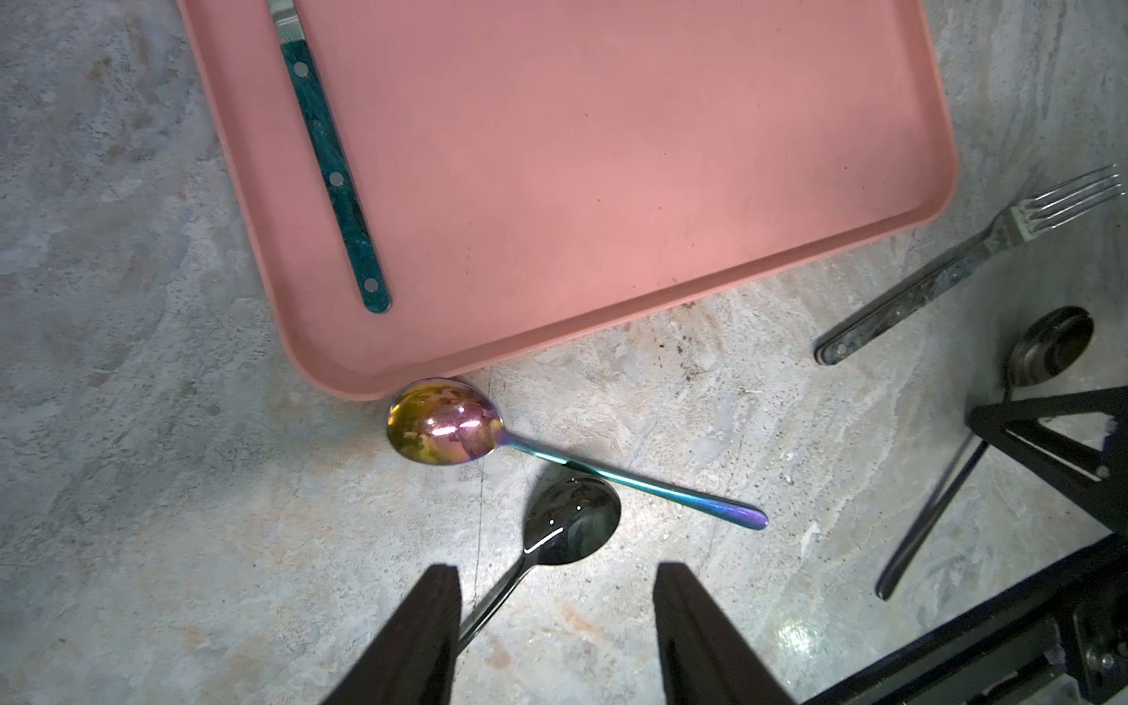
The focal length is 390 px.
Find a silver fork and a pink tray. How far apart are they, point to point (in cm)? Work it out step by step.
Silver fork: pixel (981, 248), depth: about 24.9 cm
Pink tray: pixel (601, 160), depth: about 21.0 cm
Gap across the image: about 24.7 cm
Depth gap = 24.9 - 21.0 = 3.9 cm
Straight-line distance = sqrt(gap across the image^2 + depth gap^2) = sqrt(24.7^2 + 3.9^2) = 25.0 cm
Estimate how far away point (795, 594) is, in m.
0.229
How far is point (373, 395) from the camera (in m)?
0.182
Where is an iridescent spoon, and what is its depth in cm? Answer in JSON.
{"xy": [444, 422], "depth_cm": 17.4}
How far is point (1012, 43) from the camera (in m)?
0.262
